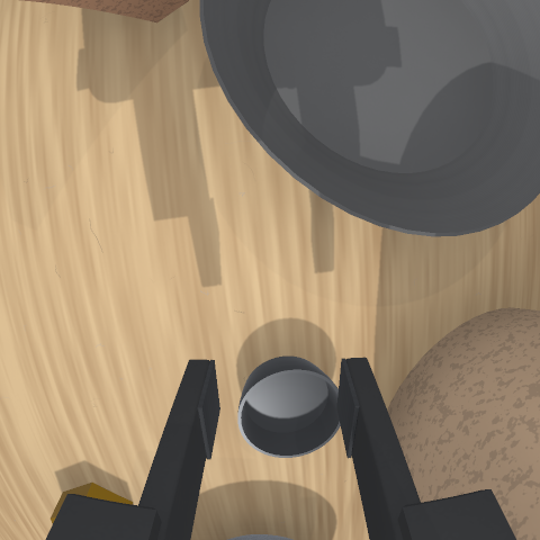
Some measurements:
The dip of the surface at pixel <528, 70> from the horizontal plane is 57 deg.
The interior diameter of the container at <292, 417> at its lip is 37 mm.
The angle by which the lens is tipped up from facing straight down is 12 deg.
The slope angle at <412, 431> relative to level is 80 deg.
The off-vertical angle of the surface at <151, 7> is 0 deg.
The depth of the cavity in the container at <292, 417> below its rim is 13 mm.
